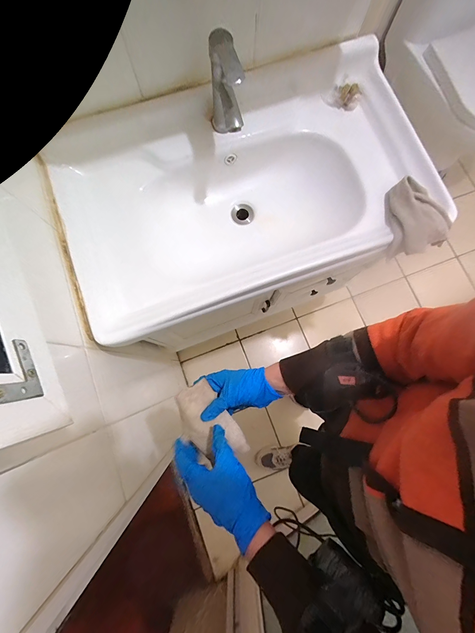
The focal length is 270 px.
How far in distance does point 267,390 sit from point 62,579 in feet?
1.035

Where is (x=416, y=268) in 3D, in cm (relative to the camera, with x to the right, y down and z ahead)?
(98.3, -26.4, 149.9)

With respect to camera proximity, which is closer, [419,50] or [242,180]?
[242,180]

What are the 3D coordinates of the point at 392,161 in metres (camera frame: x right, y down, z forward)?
(0.370, -0.370, 0.654)

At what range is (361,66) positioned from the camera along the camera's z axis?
60.4cm

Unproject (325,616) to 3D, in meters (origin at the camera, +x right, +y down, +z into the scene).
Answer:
(0.089, 0.306, 0.279)

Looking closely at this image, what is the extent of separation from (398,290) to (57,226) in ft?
5.272

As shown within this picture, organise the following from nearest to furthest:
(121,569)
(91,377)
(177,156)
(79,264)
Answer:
(91,377), (79,264), (177,156), (121,569)

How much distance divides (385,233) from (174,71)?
1.839 ft

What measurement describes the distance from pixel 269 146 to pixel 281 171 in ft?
0.216

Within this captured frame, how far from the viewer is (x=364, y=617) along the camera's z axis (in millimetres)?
267

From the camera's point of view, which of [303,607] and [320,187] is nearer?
[303,607]

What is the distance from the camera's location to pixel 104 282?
58.7cm

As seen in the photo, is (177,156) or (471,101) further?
(471,101)

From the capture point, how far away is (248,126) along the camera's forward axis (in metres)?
0.633

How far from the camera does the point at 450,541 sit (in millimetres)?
207

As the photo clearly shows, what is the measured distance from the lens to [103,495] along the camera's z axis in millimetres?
411

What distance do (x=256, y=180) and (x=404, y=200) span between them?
354 millimetres

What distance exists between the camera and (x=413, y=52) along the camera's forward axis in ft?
3.364

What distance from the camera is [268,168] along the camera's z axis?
69.6 cm

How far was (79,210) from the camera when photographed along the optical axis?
59.4cm

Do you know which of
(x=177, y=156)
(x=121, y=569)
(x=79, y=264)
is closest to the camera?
(x=79, y=264)

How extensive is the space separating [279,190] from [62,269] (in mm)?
550
